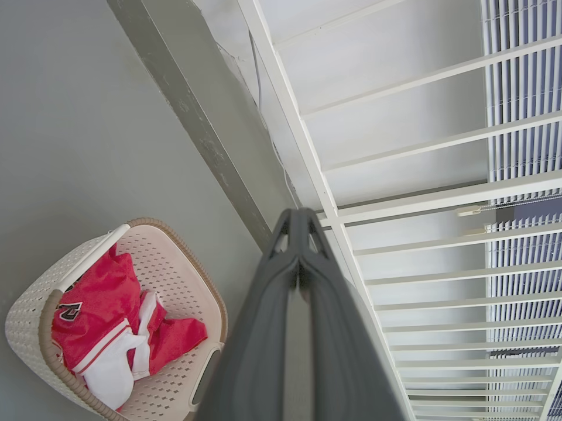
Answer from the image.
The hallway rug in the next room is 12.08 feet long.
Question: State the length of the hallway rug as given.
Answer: 12.08 feet

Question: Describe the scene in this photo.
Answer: A light-coloured perforated basket holding red and white clothing sits on a grey floor, with dark gripper fingers reaching in from the bottom edge. A white railing with many bars runs along the right side, and slatted white shapes are visible beyond it.

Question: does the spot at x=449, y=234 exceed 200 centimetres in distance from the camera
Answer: nope

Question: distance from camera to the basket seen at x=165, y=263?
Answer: 49.2 centimetres

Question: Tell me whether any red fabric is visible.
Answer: Yes, there is.

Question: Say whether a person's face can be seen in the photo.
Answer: No, there is no person's face in view.

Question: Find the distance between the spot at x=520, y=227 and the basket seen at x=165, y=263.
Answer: 113.4 centimetres

